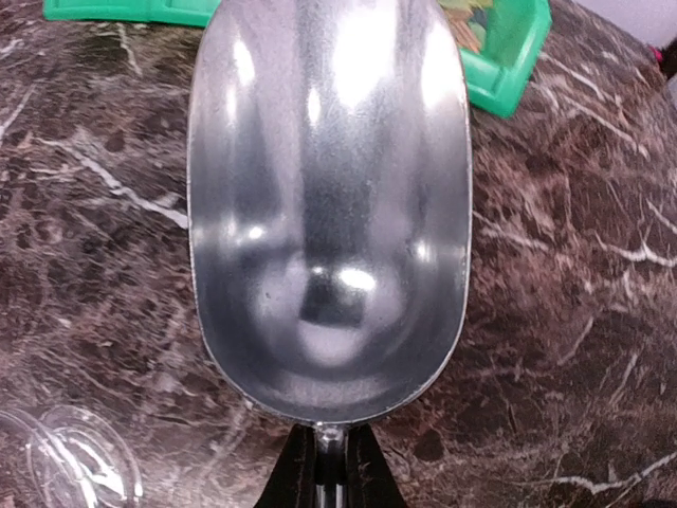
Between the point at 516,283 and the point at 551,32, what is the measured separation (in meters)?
0.266

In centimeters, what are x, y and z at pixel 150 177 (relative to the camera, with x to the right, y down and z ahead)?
(-10.1, -4.4, 18.7)

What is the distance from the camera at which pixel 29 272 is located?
0.165 meters

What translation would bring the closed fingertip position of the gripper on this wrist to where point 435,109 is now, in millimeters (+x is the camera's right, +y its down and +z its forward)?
(30, -94, 2)

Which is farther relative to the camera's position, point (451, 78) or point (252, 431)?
point (252, 431)

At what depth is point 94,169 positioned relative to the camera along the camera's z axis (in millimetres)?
186

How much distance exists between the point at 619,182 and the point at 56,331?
39.4 cm

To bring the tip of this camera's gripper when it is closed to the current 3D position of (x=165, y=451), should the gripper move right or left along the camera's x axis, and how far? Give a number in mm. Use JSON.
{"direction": "left", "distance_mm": 81}

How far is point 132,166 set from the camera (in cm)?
18.8

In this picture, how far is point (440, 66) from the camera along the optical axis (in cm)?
9.2

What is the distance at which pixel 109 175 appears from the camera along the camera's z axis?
185mm

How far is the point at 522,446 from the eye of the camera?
6.33 inches

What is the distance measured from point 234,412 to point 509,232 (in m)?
0.178

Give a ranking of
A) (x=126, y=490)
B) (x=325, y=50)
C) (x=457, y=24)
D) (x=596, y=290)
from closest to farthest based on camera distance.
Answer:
(x=325, y=50) < (x=126, y=490) < (x=596, y=290) < (x=457, y=24)

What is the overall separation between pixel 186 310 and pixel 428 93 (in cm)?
14.4

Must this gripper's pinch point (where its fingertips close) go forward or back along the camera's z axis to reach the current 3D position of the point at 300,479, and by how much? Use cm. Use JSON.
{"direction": "back", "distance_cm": 2.9}

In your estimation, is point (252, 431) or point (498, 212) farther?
point (498, 212)

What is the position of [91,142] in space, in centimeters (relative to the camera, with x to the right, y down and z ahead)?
(-15.2, -7.2, 19.1)

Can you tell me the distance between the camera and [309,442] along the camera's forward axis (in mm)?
79

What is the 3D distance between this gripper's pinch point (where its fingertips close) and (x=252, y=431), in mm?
79

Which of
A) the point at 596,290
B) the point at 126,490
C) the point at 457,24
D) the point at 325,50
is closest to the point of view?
the point at 325,50

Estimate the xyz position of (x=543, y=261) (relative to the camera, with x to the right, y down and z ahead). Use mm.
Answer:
(128, 4, 191)

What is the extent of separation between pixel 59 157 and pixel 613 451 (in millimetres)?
409

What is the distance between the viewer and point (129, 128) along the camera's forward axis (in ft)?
0.639

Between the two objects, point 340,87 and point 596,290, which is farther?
point 596,290

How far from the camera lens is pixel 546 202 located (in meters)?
0.202

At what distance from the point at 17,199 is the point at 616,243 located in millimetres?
410
